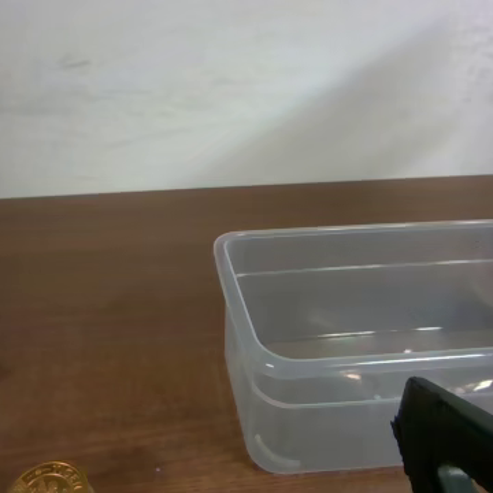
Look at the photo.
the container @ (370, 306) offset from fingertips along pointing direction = 22.1 cm
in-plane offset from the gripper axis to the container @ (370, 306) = 14.3 cm right; 12.2 cm down
